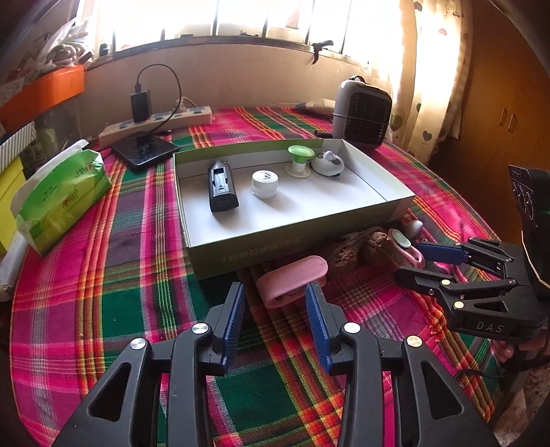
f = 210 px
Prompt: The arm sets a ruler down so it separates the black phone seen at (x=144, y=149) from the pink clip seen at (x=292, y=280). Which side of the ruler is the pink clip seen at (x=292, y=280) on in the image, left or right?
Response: Right

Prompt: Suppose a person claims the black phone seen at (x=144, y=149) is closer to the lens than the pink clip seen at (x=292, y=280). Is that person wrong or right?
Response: Wrong

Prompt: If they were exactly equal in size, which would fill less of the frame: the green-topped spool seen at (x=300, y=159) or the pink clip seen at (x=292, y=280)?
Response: The green-topped spool

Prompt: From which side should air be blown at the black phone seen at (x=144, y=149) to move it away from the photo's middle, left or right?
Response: Right

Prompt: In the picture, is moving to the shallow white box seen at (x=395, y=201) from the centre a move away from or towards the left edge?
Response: Away from

